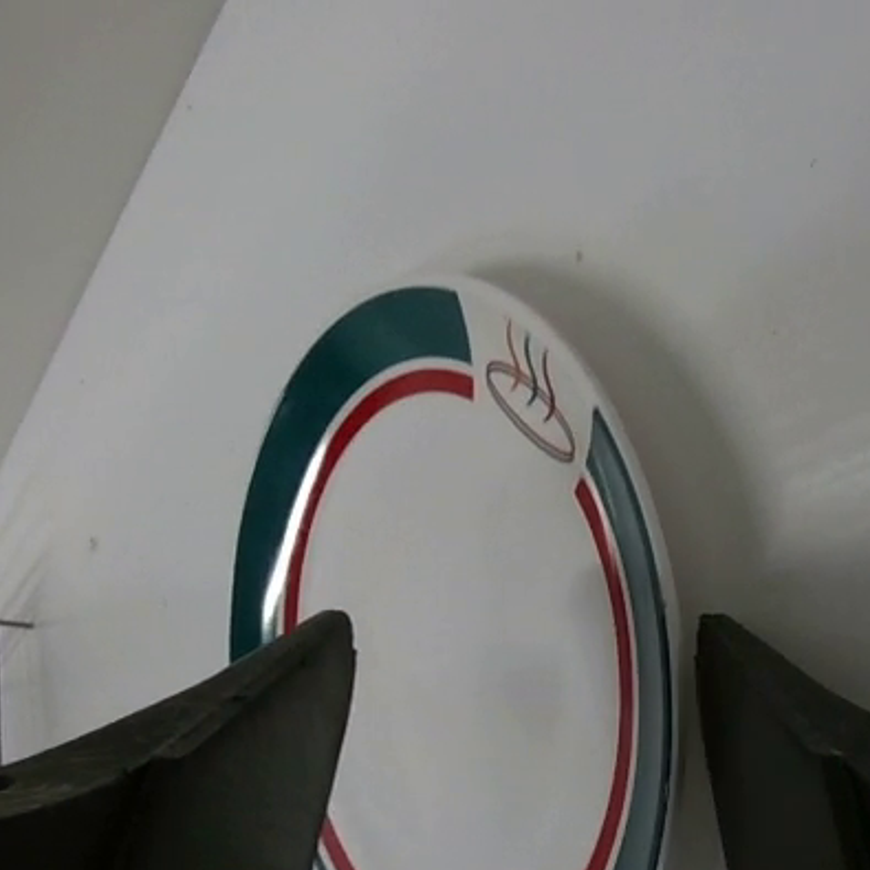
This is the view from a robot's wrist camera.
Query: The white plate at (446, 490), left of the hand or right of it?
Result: left
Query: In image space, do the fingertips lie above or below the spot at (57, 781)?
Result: above
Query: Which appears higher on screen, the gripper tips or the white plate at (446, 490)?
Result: the white plate at (446, 490)
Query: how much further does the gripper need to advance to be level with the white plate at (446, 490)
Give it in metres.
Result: 0.055
